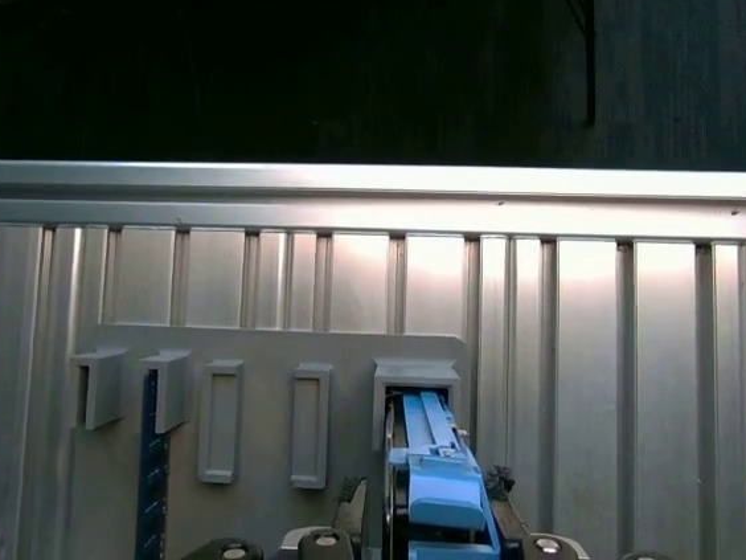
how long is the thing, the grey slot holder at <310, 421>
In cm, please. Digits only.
6.1
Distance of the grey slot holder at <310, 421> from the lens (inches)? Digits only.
10.3
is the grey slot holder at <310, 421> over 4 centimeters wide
no
